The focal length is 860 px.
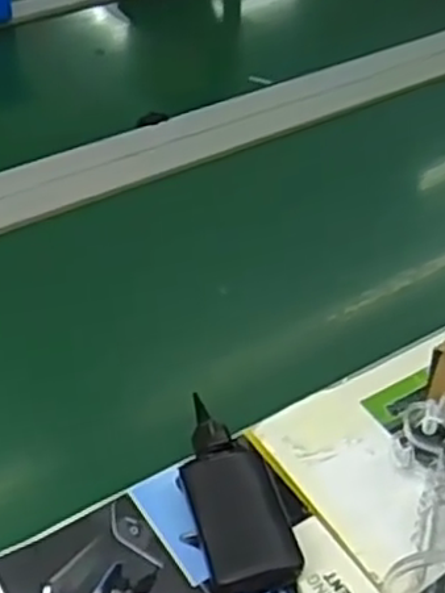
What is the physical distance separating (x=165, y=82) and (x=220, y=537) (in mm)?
1073

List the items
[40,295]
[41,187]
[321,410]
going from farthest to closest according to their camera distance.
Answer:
[40,295], [41,187], [321,410]

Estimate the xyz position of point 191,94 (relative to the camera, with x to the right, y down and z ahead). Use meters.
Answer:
(-0.053, -0.346, 1.480)

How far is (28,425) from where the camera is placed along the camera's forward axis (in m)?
0.956

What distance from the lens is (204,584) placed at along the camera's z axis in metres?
0.499

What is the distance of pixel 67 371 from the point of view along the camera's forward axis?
3.147 ft

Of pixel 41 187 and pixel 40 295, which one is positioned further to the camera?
pixel 40 295

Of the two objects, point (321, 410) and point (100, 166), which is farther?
point (100, 166)

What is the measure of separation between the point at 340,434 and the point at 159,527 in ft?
0.466

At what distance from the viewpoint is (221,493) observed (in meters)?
0.543

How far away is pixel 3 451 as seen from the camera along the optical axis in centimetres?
94.8

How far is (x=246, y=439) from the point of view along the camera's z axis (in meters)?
0.586

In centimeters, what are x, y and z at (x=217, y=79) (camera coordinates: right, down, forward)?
(-0.8, -38.2, 152.4)

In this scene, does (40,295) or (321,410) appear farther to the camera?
(40,295)

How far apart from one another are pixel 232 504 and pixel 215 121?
18.49 inches

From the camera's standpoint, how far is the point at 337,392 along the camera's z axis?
61.2 centimetres

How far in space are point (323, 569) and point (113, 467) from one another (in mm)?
495

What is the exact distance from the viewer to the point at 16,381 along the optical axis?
37.32 inches

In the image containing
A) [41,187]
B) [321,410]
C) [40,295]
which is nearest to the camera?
[321,410]

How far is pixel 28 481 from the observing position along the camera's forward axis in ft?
3.129

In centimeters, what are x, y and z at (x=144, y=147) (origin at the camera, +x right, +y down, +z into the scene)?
(-8.0, -15.2, 88.4)

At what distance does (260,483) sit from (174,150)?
0.440 metres

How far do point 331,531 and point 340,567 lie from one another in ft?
0.086
